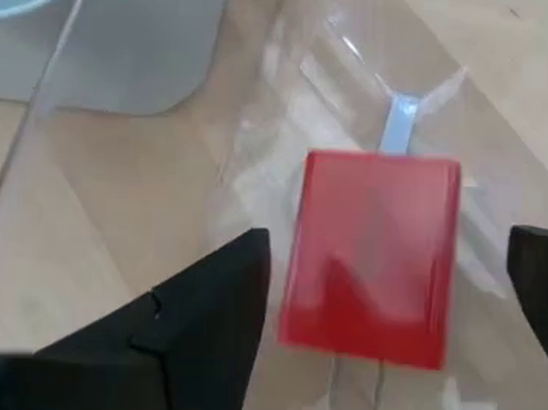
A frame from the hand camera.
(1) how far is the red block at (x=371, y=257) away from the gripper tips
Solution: About 29 mm.
